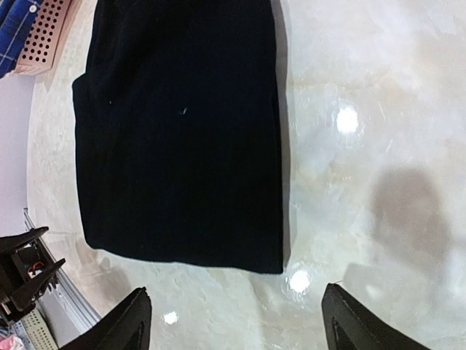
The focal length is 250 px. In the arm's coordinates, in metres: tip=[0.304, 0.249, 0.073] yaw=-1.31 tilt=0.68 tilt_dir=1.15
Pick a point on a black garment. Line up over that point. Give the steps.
Black garment: at (178, 153)
Where the gripper would land: (291, 254)
Gap right in the image ≈ -0.076 m
Gap up in the image ≈ 0.067 m
Image right, in the arm's axes = (cos(yaw), sin(yaw)) = (cos(-1.31), sin(-1.31)) = (0.258, -0.966)
Image up, in the arm's axes = (-sin(yaw), cos(yaw)) = (0.966, 0.258)
Move = gap right × image right + gap up × image up = -0.076 × (0.258, -0.966) + 0.067 × (0.966, 0.258) = (0.045, 0.091) m
Target = tip + move = (0.304, 0.249) + (0.045, 0.091) = (0.349, 0.340) m
Distance to move = √(0.045² + 0.091²) = 0.102 m
Lined up to begin with (within 0.02 m)? 0.102 ≥ 0.02, so no
